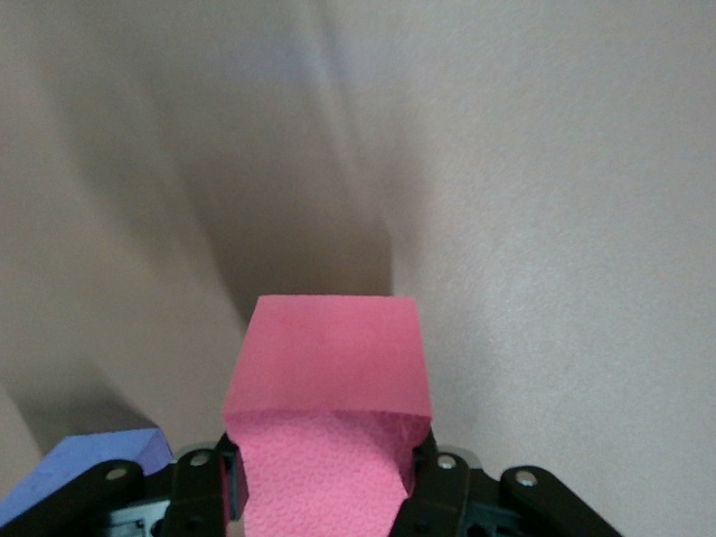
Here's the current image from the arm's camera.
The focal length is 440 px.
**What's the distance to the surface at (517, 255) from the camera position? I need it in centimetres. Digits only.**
18.3

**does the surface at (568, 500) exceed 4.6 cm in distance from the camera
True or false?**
true

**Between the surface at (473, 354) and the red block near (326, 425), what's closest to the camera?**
red block near (326, 425)

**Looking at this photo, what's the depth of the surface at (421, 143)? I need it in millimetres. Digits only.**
170

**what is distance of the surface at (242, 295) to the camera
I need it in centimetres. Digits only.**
20.1

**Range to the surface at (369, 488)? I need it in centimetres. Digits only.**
13.5

